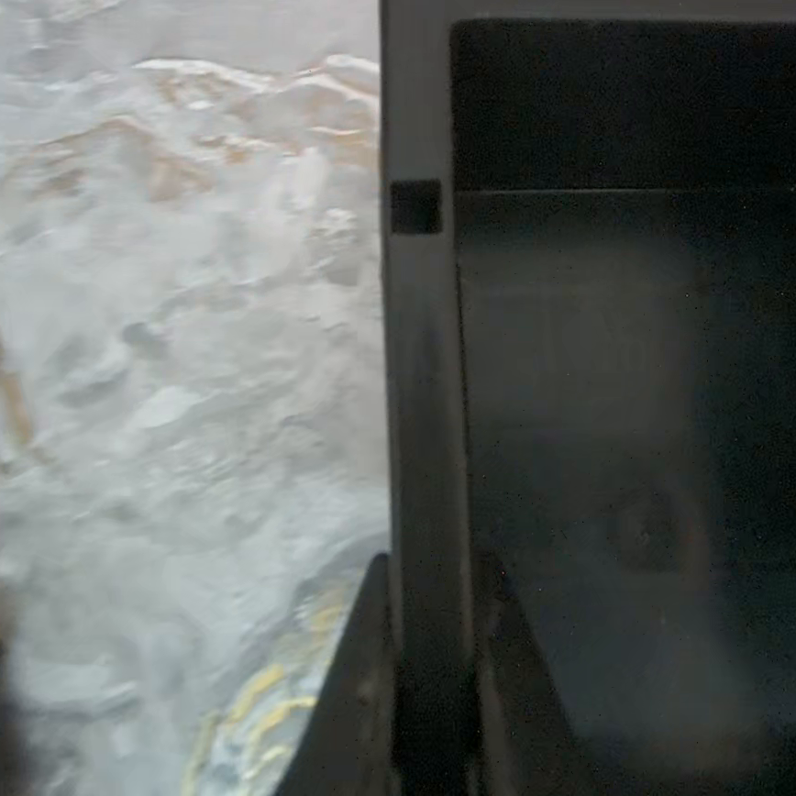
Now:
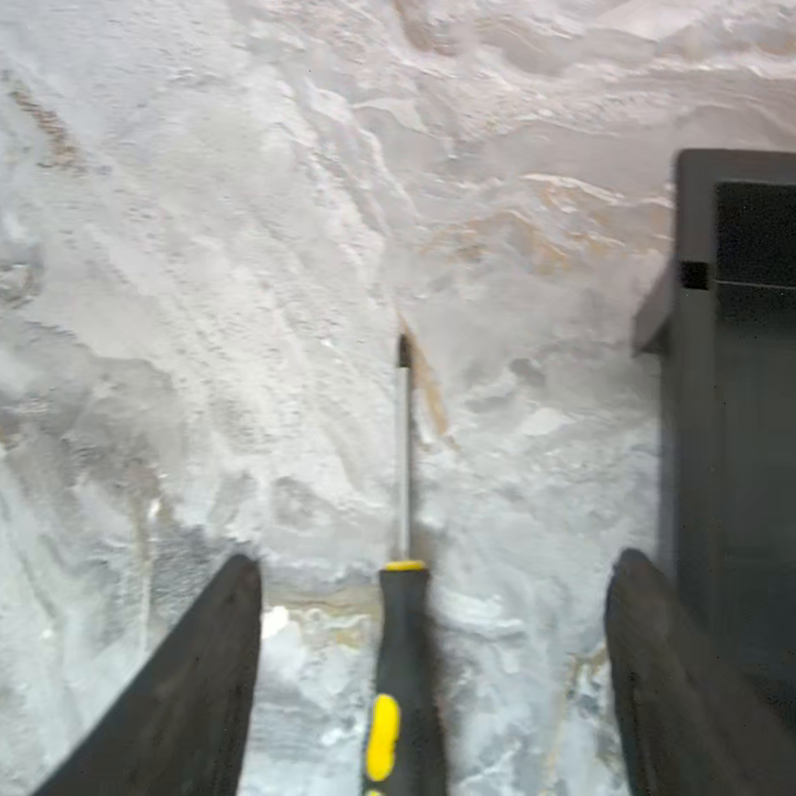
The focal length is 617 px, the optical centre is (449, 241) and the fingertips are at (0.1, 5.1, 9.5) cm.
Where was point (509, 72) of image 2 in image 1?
out of view
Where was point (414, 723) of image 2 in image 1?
out of view
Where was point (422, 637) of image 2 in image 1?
out of view
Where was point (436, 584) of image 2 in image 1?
[17, 657]
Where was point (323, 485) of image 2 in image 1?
out of view
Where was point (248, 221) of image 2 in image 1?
out of view
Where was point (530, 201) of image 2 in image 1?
[147, 99]
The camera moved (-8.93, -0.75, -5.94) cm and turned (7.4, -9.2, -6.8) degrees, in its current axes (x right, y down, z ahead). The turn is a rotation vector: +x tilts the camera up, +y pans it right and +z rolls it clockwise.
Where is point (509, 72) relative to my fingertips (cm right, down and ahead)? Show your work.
Same point in image 1: out of view, so can't triangulate
Estimated depth ≈ 28.1 cm
Right of the camera ≈ 2.7 cm
Down from the camera ≈ -7.2 cm
From the fingertips = (right, down, depth) − fingertips = (2.7, -7.2, 28.1) − (0.1, 5.1, 9.5) = (2.6, -12.3, 18.6) cm
Between the fingers? no
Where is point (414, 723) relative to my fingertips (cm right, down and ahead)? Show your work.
Same point in image 1: out of view, so can't triangulate
Estimated depth ≈ 19.2 cm
Right of the camera ≈ -1.1 cm
Down from the camera ≈ 14.0 cm
From the fingertips = (right, down, depth) − fingertips = (-1.1, 14.0, 19.2) − (0.1, 5.1, 9.5) = (-1.2, 8.9, 9.7) cm
Between the fingers? no
